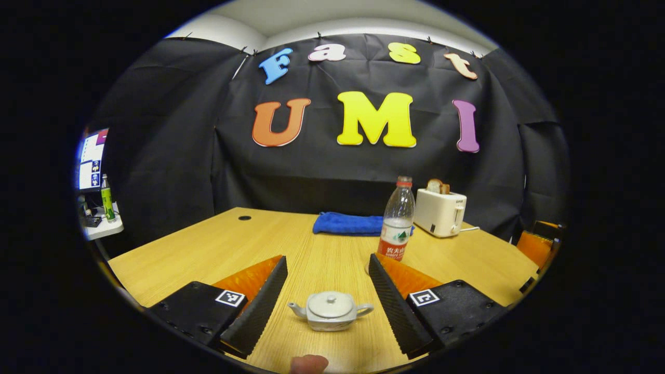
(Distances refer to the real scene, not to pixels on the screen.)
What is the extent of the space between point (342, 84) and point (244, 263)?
88.1cm

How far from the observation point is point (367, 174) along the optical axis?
2.198 feet

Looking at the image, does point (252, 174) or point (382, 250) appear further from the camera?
point (252, 174)

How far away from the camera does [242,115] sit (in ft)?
2.428

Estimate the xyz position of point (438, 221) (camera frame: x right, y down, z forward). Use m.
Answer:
(0.348, 0.111, 0.445)

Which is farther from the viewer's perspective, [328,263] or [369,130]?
[369,130]

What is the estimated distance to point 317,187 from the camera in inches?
28.12

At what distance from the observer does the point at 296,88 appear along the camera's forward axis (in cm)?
71.5

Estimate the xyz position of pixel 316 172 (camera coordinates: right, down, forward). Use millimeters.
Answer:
(-57, -87, 704)

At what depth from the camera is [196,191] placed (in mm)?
658

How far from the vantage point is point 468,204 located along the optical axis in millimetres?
588

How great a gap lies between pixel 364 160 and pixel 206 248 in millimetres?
658

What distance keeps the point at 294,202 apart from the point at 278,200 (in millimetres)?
86

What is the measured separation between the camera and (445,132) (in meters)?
0.565

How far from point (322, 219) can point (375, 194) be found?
0.847ft

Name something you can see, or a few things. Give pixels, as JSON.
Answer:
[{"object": "teapot", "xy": [331, 310]}, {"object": "capped water bottle", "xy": [397, 219]}]

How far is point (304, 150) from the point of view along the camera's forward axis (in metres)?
0.710

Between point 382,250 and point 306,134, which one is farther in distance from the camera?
point 306,134
